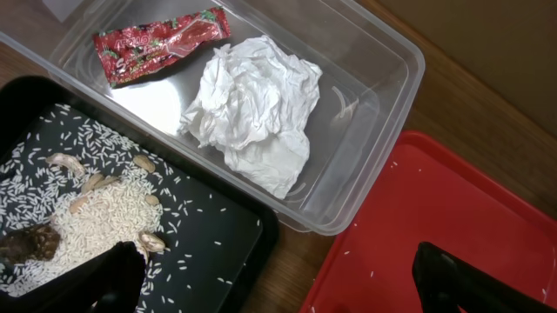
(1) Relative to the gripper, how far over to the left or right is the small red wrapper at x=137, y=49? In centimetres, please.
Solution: 14.5 cm to the left to line up with the small red wrapper.
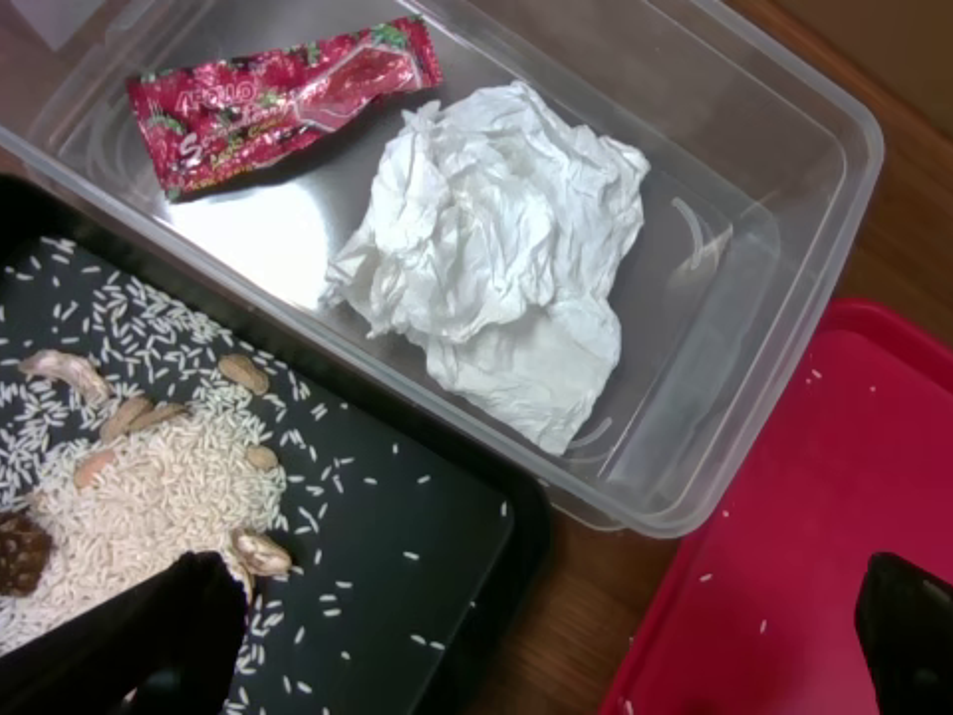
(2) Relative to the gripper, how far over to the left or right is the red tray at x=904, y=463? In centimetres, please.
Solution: 18.8 cm to the right to line up with the red tray at x=904, y=463.
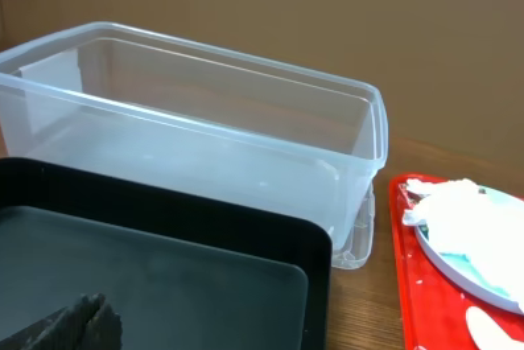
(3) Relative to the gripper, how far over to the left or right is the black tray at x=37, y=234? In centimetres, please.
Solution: 21.5 cm to the left to line up with the black tray.
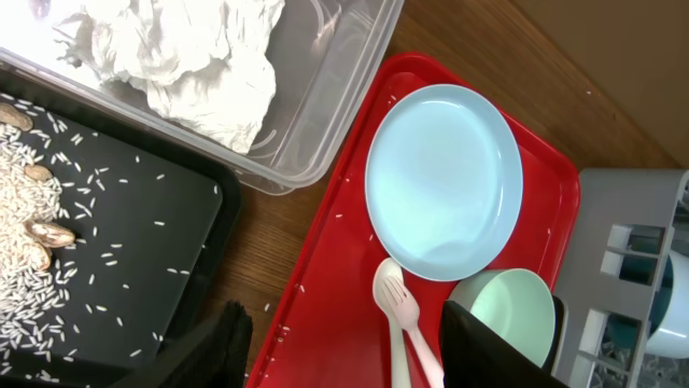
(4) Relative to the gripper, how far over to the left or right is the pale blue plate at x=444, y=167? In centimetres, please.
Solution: 9.8 cm to the right to line up with the pale blue plate.
